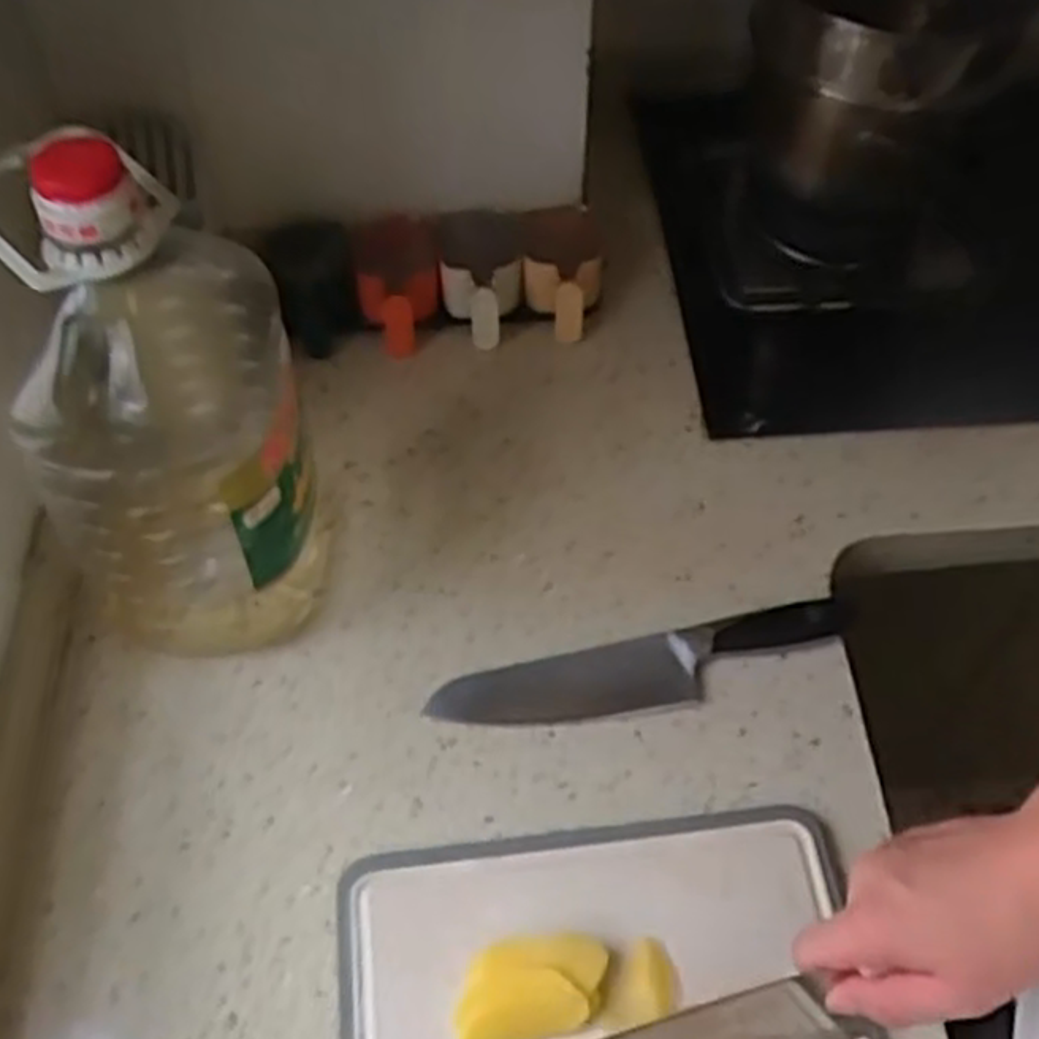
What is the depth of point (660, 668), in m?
0.729
